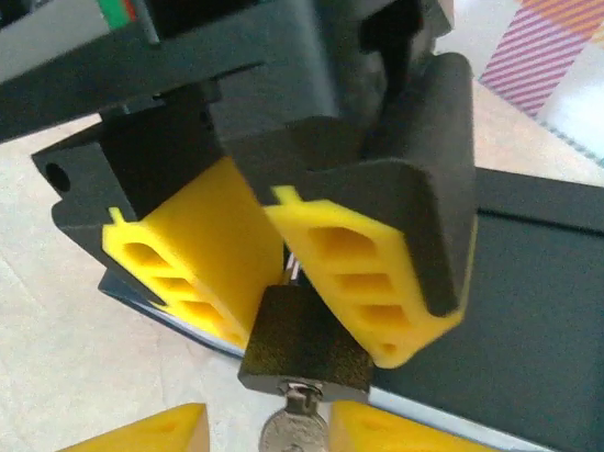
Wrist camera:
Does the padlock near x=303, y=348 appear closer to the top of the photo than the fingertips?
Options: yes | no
yes
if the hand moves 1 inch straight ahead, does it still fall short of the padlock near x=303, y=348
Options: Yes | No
No
